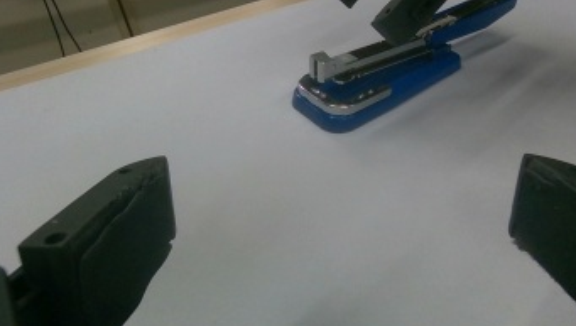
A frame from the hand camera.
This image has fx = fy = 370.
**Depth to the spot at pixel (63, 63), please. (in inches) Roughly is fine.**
16 in

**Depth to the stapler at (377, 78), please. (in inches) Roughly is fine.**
10 in

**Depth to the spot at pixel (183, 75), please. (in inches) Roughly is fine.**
12 in

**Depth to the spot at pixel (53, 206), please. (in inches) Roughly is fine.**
8 in

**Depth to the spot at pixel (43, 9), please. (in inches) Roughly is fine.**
45 in

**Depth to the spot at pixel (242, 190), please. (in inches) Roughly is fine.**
8 in

